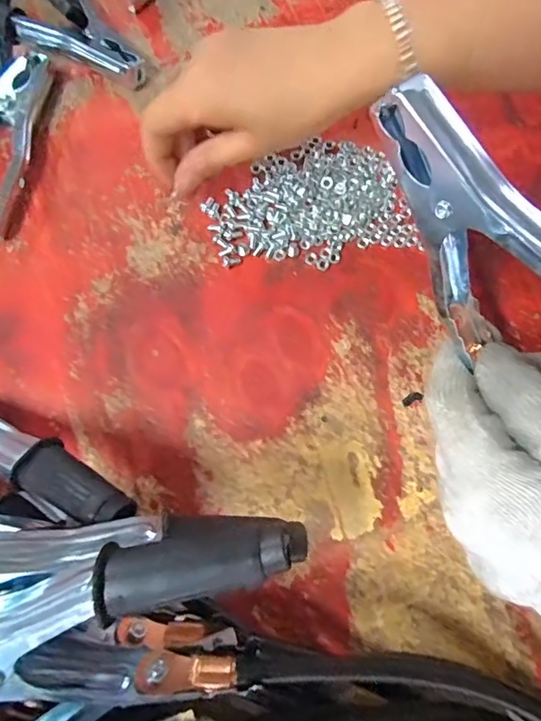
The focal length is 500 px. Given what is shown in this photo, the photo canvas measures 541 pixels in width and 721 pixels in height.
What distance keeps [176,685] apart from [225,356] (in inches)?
6.35

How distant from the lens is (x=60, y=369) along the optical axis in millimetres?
312

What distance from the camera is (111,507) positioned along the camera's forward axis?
0.712 feet

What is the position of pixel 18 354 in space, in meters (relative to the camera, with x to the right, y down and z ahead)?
(-0.153, -0.006, 0.315)

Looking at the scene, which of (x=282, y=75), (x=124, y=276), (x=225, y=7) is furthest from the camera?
(x=225, y=7)

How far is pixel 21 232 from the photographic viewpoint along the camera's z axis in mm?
333

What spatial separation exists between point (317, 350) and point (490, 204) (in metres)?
0.162

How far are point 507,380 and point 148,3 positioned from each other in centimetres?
38.7

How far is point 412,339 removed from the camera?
0.990 feet

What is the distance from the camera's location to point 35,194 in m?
0.338

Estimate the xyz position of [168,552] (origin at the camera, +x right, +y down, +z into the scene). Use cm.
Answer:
(-3.3, 6.2, 17.5)

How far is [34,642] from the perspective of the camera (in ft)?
0.596

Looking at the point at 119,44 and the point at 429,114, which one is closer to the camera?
the point at 429,114

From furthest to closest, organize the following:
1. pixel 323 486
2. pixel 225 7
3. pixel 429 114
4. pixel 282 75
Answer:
pixel 225 7 > pixel 323 486 > pixel 282 75 > pixel 429 114

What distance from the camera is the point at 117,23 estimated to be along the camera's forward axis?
0.362 metres

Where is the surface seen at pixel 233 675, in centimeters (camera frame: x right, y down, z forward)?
(-1.3, 12.0, 20.8)

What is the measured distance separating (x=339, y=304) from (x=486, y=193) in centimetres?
15.6

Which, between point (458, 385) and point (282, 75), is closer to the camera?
point (458, 385)

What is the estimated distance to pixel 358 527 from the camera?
28.4 cm

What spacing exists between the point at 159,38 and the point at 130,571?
371 millimetres

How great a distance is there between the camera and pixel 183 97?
0.234 meters

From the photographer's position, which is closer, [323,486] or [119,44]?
[323,486]

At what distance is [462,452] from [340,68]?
18.6 centimetres
